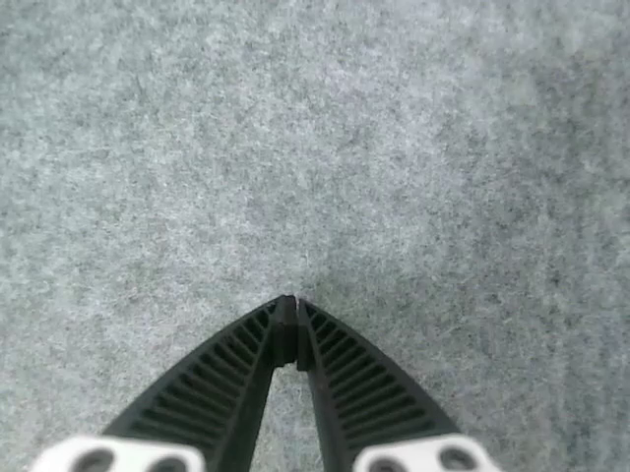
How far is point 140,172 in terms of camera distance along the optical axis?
14.4cm

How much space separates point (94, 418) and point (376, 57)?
0.144m

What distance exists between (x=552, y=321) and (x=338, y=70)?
0.104m

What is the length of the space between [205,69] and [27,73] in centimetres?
6.0

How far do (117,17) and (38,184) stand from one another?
0.062 meters

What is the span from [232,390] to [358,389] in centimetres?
2.6

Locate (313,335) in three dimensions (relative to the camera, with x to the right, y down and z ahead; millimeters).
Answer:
(-3, 25, 109)

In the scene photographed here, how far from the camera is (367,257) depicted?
0.454 ft

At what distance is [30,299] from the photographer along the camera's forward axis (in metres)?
0.140

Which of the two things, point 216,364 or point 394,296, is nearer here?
point 216,364

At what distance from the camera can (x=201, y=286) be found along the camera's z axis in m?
0.139

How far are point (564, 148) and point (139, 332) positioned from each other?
0.145 m

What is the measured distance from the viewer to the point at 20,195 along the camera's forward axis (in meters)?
0.144

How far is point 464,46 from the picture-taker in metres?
0.145

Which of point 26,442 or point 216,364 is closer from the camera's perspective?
point 216,364

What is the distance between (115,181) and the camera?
0.472 ft

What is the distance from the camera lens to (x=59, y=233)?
143mm

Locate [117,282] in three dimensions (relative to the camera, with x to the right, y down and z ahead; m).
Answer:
(-0.065, 0.015, 0.140)

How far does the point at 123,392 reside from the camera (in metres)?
0.137

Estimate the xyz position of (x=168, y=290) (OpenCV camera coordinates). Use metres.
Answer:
(-0.049, 0.017, 0.139)
